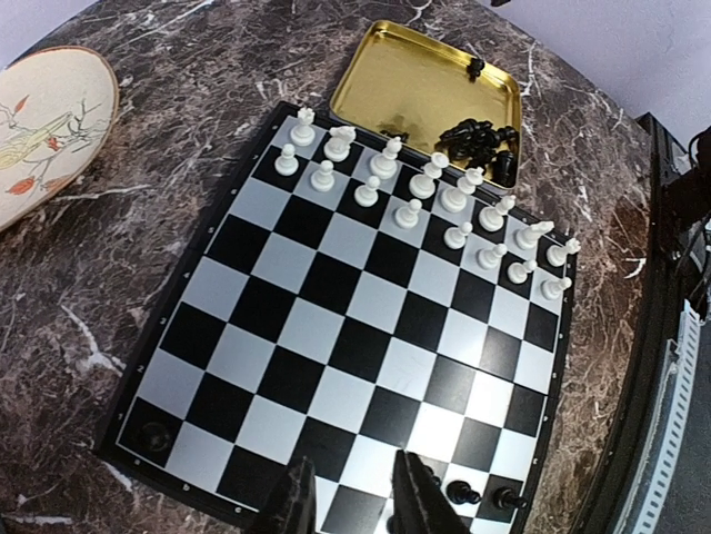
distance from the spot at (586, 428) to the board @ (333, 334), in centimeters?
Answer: 22.7 cm
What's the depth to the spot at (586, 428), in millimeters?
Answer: Roughly 253 mm from the viewpoint.
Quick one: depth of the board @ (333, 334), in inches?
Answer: I'd estimate 8.9 in.
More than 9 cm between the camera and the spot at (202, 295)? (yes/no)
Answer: Yes.
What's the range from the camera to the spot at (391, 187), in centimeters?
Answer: That's 27.1 cm.
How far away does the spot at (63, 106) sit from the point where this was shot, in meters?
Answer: 0.248 m.
